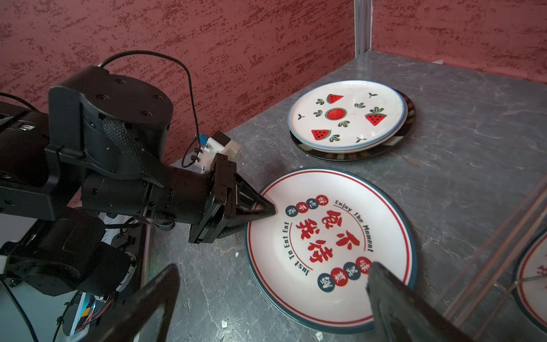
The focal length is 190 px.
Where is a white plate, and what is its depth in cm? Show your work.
Location: (310, 266)
Edges: (274, 303), (381, 192)
Apparent span = √((381 − 274)² + (303 − 192)²) = 154 px
Real span ≈ 19.0 cm
Depth = focal length × real span ÷ apparent span = 190 × 19.0 ÷ 154 = 23.4 cm
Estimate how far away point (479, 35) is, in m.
0.375
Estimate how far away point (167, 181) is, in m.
0.194
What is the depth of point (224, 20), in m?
0.455
